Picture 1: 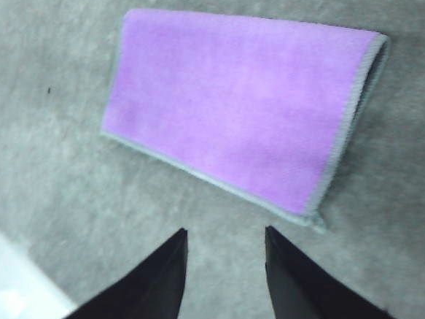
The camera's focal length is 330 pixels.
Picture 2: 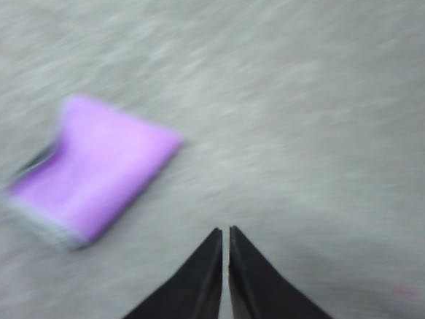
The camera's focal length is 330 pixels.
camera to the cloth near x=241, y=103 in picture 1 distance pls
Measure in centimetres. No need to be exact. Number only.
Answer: 24
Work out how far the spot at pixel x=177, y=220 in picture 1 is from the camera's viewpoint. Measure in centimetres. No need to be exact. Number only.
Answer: 27
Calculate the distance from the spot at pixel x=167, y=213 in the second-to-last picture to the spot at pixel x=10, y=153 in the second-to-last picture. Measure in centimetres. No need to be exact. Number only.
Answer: 29
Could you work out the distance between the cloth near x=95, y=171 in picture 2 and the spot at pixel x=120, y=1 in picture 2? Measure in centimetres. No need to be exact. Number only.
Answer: 35
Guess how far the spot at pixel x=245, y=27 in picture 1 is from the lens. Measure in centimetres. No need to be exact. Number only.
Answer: 24
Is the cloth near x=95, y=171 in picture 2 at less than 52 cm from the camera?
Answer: yes
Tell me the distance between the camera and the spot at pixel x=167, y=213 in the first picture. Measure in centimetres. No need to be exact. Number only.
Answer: 28
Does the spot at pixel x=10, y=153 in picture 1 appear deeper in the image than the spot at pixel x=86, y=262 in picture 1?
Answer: yes
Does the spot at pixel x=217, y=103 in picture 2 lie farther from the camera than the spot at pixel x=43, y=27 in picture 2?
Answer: no
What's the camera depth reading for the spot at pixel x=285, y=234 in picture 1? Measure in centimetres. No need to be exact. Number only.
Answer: 21
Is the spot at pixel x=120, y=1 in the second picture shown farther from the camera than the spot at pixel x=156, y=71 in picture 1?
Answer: yes
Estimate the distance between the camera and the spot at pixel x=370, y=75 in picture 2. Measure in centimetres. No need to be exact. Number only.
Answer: 34
